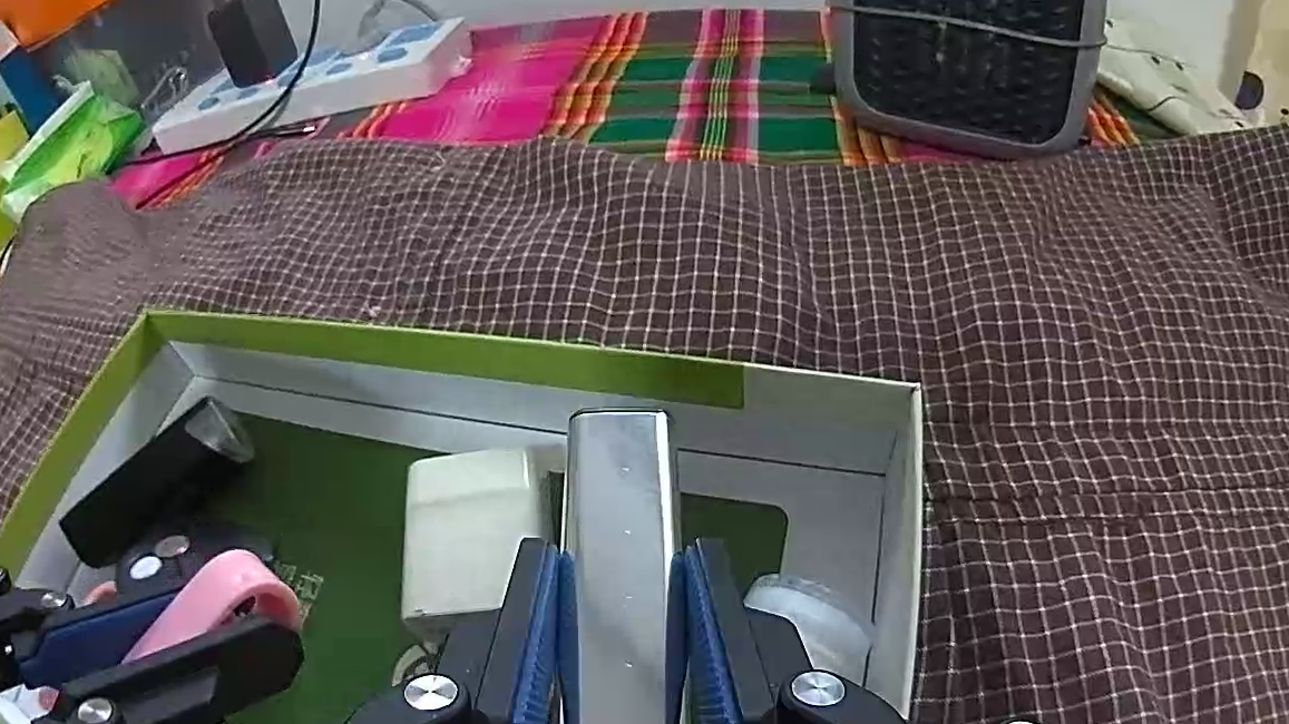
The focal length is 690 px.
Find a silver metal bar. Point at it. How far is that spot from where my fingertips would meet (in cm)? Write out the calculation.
Where the fingertips would meet: pixel (619, 577), depth ≈ 12.9 cm
Silver metal bar: pixel (621, 565), depth ≈ 11.6 cm
Forward = object depth − fingertip depth = 11.6 − 12.9 = -1.3 cm
Right of the fingertips ≈ 0.0 cm
Down from the fingertips ≈ -0.6 cm
Total distance = √(forward² + right² + down²) = √((-1.3)² + 0.0² + (-0.6)²) = 1.4 cm
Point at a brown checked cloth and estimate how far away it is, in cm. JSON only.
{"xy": [1121, 399], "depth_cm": 15.5}
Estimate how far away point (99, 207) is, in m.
0.332
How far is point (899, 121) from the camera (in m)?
0.257
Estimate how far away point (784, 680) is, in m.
0.083
